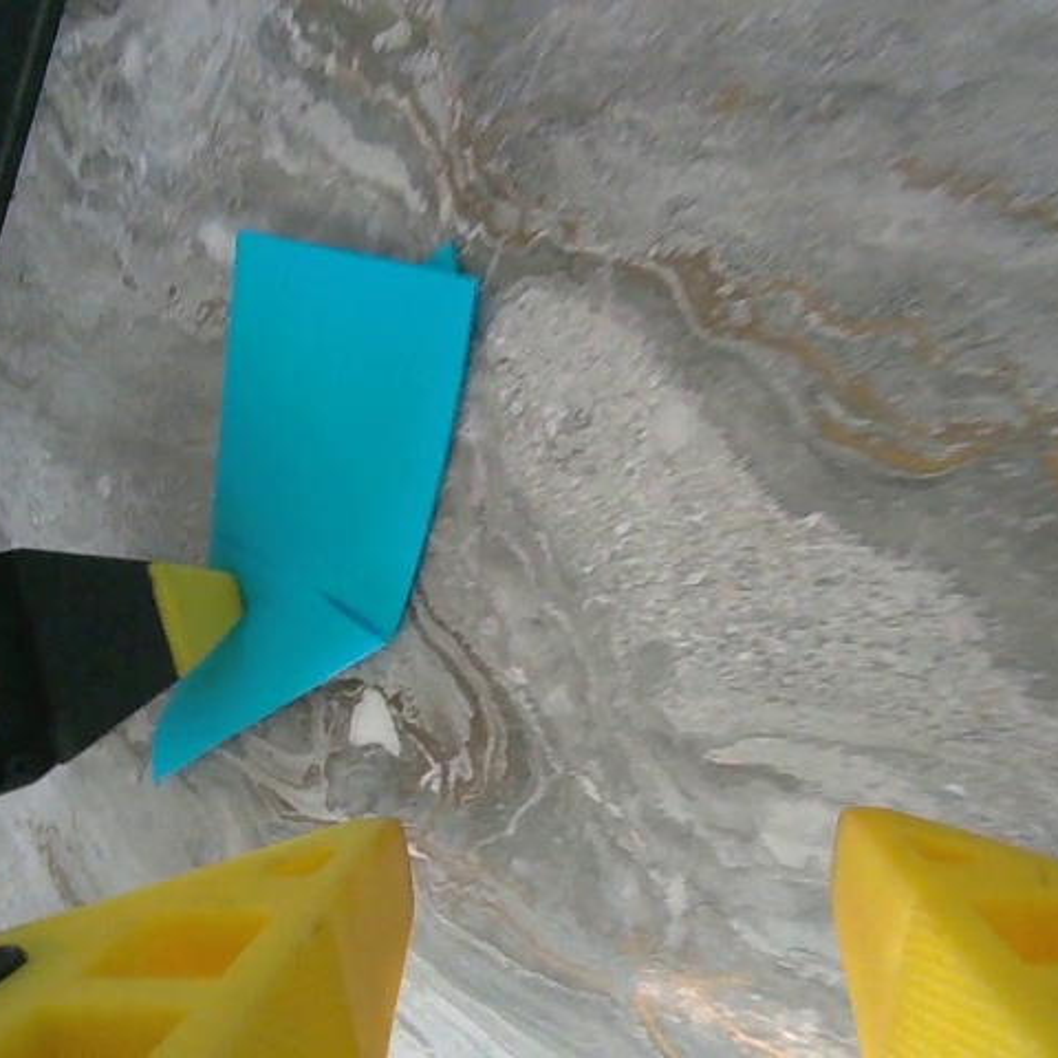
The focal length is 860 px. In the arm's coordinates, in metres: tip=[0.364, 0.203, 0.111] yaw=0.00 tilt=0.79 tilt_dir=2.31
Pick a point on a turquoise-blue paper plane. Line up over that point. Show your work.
Turquoise-blue paper plane: pixel (349, 342)
Spot straight below the gripper: (887, 749)
Error right in the image ≈ -0.150 m
Error up in the image ≈ 0.110 m
Image right, in the arm's axes = (cos(yaw), sin(yaw)) = (cos(0.00), sin(0.00)) = (1.000, 0.000)
Image up, in the arm's axes = (-sin(yaw), cos(yaw)) = (0.000, 1.000)
Move = error right × image right + error up × image up = -0.150 × (1.000, 0.000) + 0.110 × (0.000, 1.000) = (-0.150, 0.110) m
New position = tip + move = (0.364, 0.203) + (-0.150, 0.110) = (0.214, 0.313) m
Length of the move = √((-0.150)² + 0.110²) = 0.186 m
Already lined up (within 0.02 m)? 0.186 ≥ 0.02, so no
